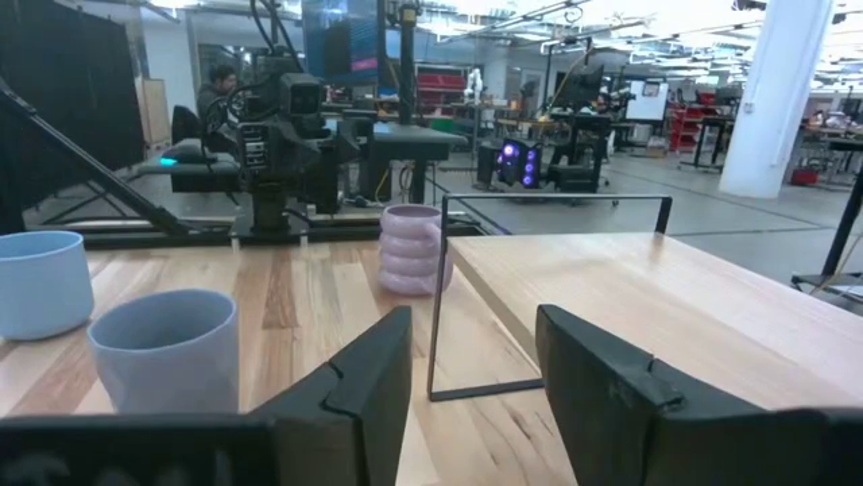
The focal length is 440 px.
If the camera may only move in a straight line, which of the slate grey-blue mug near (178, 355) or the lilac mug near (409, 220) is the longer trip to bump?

the lilac mug

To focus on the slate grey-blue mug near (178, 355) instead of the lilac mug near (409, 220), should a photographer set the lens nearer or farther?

nearer

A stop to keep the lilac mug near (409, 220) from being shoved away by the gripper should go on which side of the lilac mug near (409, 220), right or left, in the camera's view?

left

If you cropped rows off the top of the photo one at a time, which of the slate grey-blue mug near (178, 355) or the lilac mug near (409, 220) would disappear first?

the lilac mug

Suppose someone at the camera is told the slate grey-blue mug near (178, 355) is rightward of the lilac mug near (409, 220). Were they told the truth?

no

